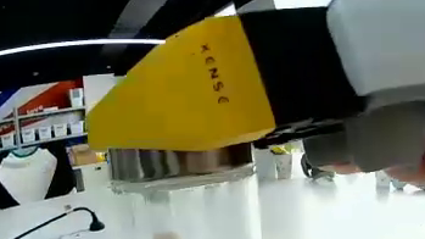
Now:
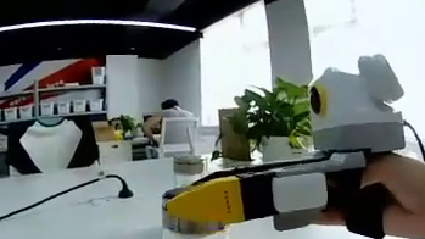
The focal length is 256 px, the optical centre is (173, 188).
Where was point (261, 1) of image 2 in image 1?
[231, 6]
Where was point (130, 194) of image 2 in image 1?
[102, 226]
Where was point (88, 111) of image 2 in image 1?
[69, 134]
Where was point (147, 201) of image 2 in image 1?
[119, 233]
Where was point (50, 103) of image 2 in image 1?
[31, 129]
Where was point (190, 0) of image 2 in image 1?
[160, 13]
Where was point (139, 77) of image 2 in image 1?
hidden
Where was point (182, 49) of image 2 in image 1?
hidden
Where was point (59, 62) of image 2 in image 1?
[36, 87]
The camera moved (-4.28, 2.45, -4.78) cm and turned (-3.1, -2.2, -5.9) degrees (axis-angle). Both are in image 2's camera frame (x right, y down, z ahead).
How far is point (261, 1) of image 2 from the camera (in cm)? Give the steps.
Same point in image 1: (231, 6)
Lens distortion: too large to triangulate
Estimated depth ≈ 252.7 cm
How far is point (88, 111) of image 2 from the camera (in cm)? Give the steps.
Same point in image 1: (69, 134)
Lens distortion: too large to triangulate
Estimated depth ≈ 458.6 cm
